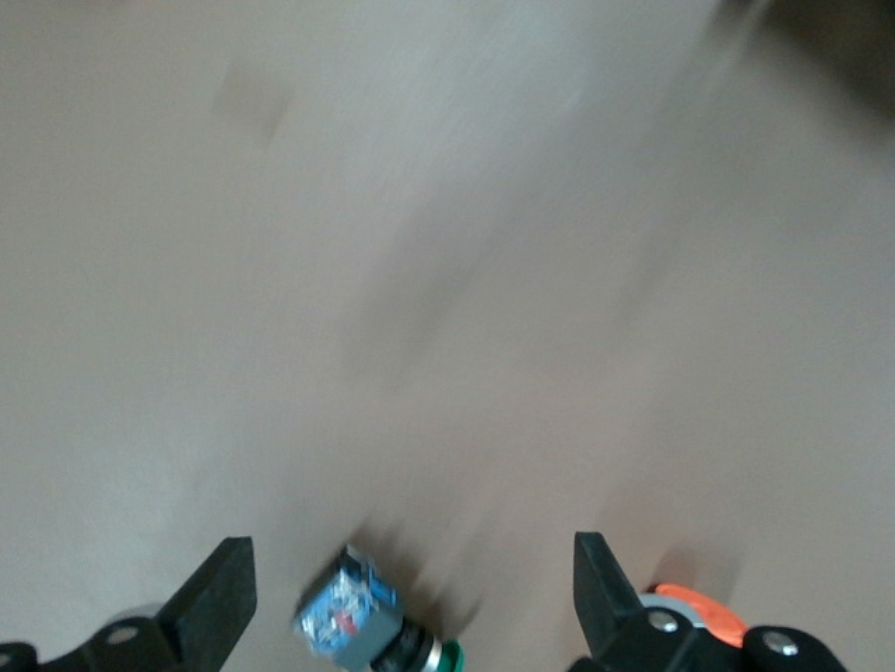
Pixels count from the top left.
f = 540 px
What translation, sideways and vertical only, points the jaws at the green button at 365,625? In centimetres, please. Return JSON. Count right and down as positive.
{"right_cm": -2.7, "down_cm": 6.7}
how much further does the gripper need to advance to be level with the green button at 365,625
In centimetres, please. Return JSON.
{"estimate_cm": 6.5}
